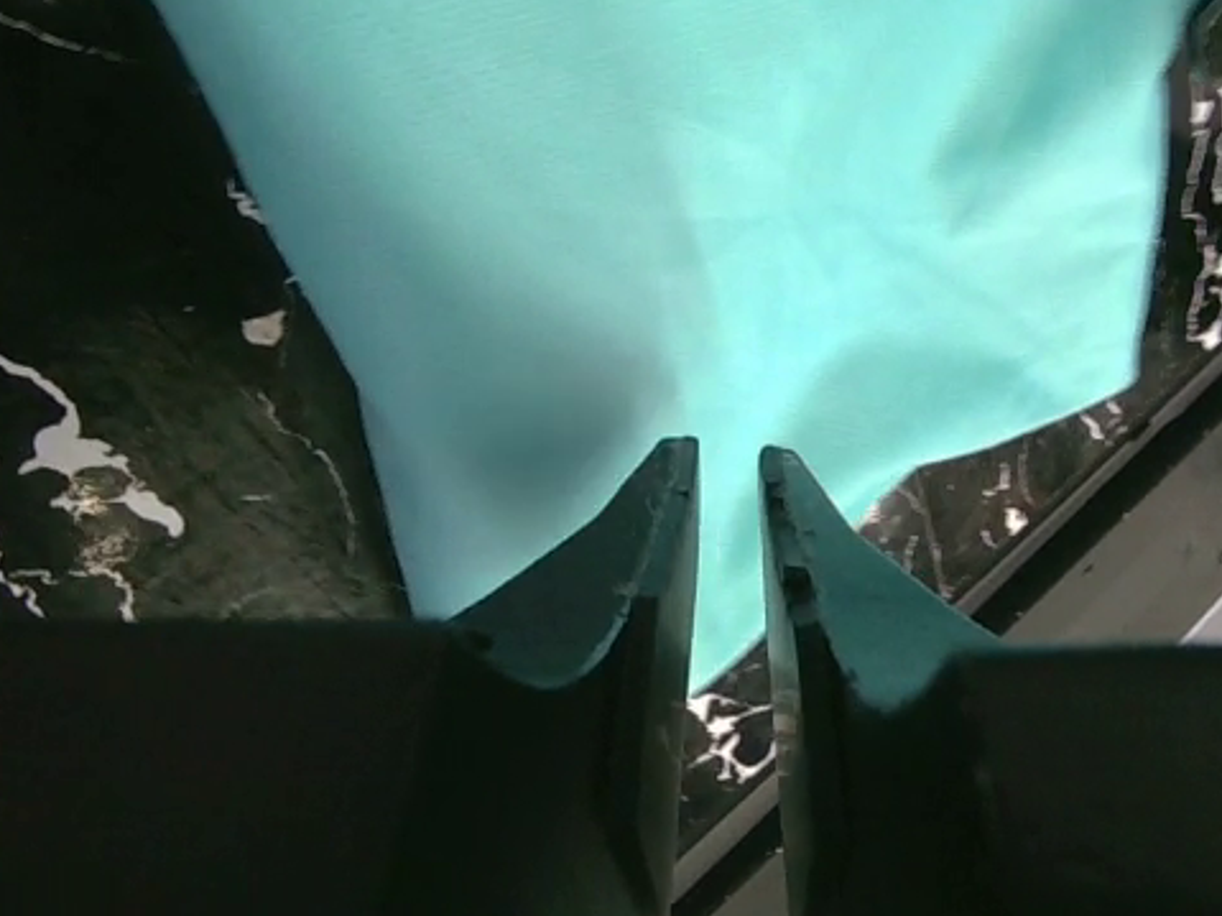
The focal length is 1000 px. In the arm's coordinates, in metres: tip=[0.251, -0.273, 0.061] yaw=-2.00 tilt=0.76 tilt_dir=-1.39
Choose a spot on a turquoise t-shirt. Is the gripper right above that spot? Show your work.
Turquoise t-shirt: pixel (677, 77)
Where the gripper would land: (626, 394)
Offset right in the picture ≈ 0.012 m
Offset up in the picture ≈ 0.052 m
Picture right, in the arm's axes = (cos(yaw), sin(yaw)) = (cos(-2.00), sin(-2.00)) = (-0.416, -0.909)
Picture up, in the arm's axes = (-sin(yaw), cos(yaw)) = (0.909, -0.416)
Move = offset right × picture right + offset up × picture up = 0.012 × (-0.416, -0.909) + 0.052 × (0.909, -0.416) = (0.042, -0.033) m
Goal = tip + move = (0.251, -0.273) + (0.042, -0.033) = (0.293, -0.306) m
Length of the move = √(0.042² + (-0.033)²) = 0.053 m
Lined up (within 0.02 m)? 0.053 ≥ 0.02, so no
